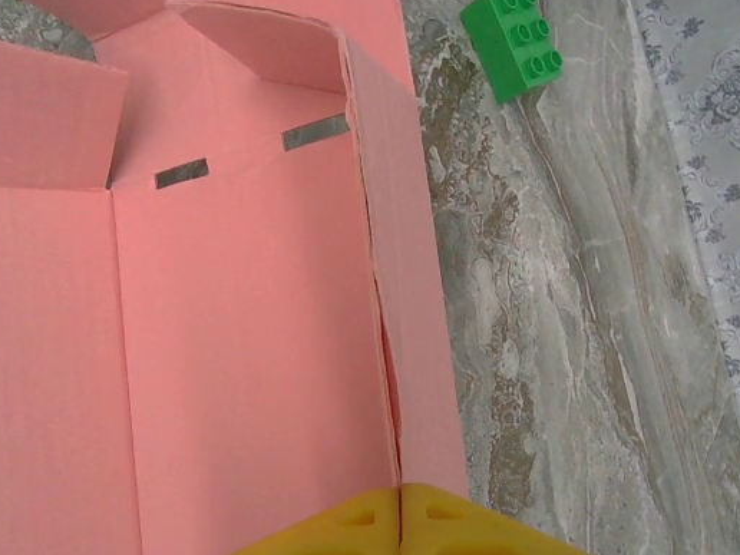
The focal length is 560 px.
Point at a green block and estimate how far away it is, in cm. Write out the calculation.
Position in the image: (508, 29)
Edge pixels: (478, 54), (547, 24)
Apparent size = √((547 − 478)² + (54 − 24)²) = 75 px
Actual size ≈ 3.7 cm
Distance = focal length × actual size ÷ apparent size = 560 × 3.7 ÷ 75 = 27.6 cm
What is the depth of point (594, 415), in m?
0.28
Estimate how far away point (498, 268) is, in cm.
26.1
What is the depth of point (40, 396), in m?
0.14
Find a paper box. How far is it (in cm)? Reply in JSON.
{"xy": [179, 366], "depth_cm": 15.1}
